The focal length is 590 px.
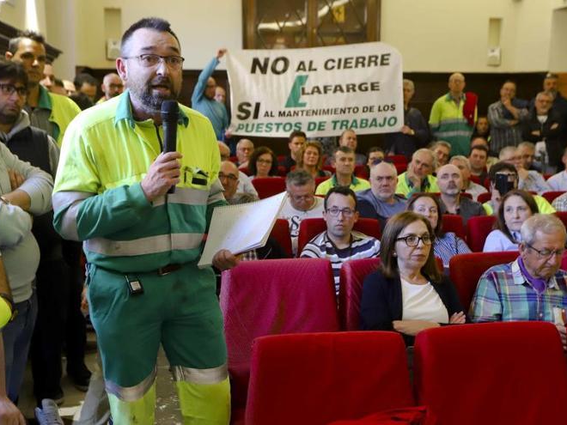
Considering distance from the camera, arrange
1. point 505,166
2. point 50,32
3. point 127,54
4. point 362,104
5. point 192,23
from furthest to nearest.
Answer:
1. point 192,23
2. point 50,32
3. point 362,104
4. point 505,166
5. point 127,54

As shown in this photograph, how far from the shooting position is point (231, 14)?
8.81 metres

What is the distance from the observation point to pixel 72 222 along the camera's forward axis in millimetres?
1439

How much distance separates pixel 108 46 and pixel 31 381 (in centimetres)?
693

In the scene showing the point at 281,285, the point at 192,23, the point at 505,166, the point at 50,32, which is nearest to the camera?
the point at 281,285

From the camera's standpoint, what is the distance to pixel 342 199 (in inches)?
114

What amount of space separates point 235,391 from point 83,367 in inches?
43.1

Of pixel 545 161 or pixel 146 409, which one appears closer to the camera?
pixel 146 409

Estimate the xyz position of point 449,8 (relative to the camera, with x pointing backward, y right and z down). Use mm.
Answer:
(-8964, 2566, -3155)

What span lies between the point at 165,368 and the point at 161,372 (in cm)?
5

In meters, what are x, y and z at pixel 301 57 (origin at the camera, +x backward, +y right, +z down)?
(-6.10, 0.18, -1.62)

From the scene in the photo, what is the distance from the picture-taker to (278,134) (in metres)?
6.07

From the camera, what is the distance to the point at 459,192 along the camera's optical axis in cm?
379

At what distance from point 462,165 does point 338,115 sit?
6.40 ft

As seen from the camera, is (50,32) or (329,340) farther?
(50,32)

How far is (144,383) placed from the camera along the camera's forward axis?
5.24 ft

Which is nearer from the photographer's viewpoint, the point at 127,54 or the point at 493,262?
the point at 127,54

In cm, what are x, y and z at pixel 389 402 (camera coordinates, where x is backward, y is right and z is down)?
(-160, 29, 52)

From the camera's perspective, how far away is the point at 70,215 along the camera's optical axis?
1442mm

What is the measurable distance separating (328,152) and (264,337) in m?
5.28

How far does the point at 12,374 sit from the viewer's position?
204 centimetres

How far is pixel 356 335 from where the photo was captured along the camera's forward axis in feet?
5.31

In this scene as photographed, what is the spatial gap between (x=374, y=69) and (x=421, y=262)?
13.5 ft
